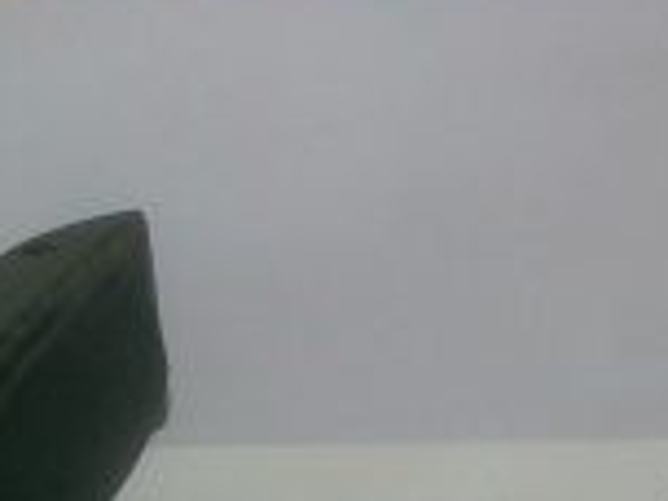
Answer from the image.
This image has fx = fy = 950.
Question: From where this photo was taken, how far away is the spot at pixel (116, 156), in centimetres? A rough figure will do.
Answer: 30

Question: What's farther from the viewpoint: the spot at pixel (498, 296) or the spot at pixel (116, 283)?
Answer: spot at pixel (498, 296)

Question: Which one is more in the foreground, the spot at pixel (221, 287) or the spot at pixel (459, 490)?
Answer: spot at pixel (459, 490)

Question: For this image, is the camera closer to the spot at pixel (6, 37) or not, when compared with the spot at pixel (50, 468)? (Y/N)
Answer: N

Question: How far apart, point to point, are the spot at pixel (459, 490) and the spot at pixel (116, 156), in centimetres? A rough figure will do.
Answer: 17

